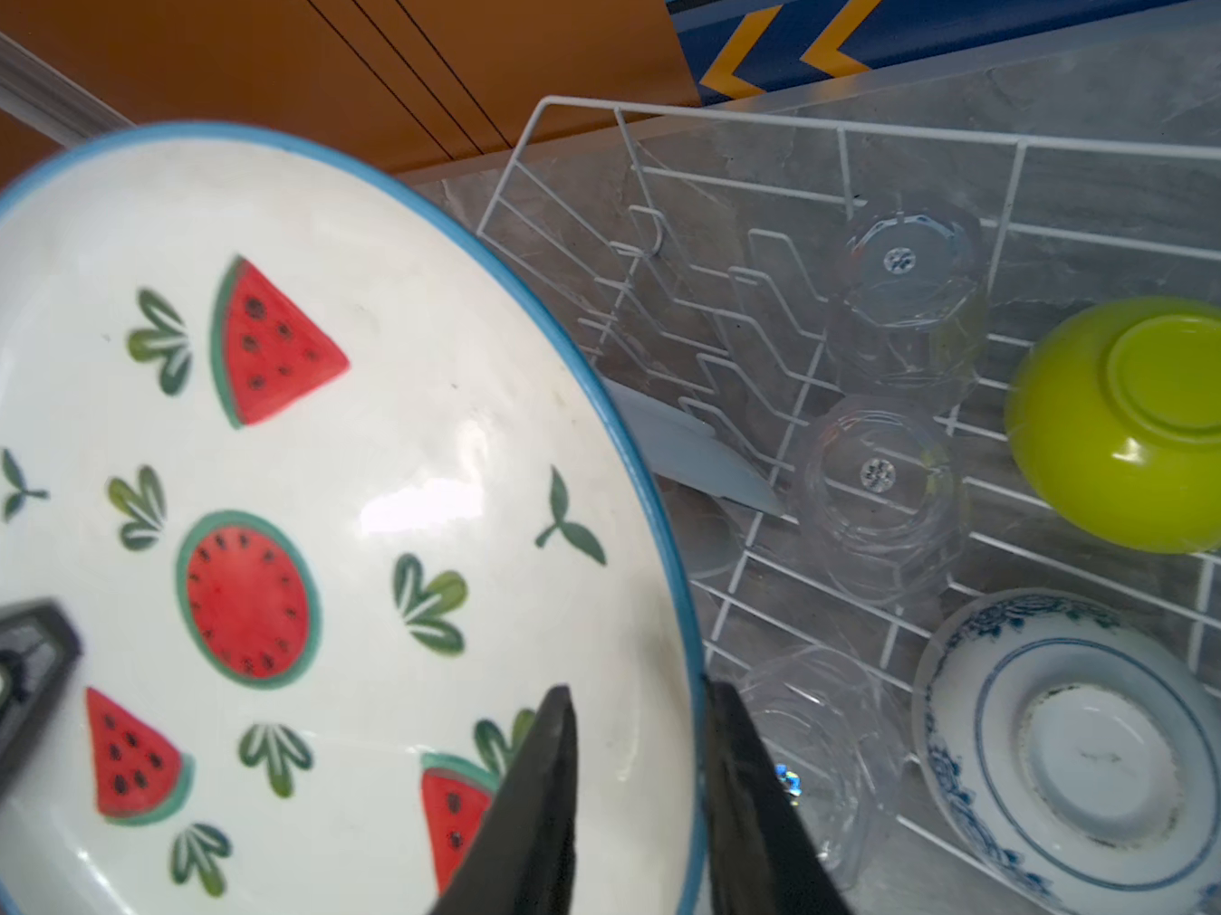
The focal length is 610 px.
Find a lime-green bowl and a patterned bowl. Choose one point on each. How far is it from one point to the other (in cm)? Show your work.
Lime-green bowl: at (1162, 419), depth: about 24.0 cm
Patterned bowl: at (1084, 777), depth: about 21.6 cm
Offset across the image: about 12.7 cm
Depth offset = 24.0 - 21.6 = 2.4 cm
Straight-line distance = sqrt(offset across the image^2 + depth offset^2) = sqrt(12.7^2 + 2.4^2) = 12.9 cm
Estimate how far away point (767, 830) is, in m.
0.065
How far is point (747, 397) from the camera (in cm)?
40.2
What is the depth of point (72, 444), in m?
0.147
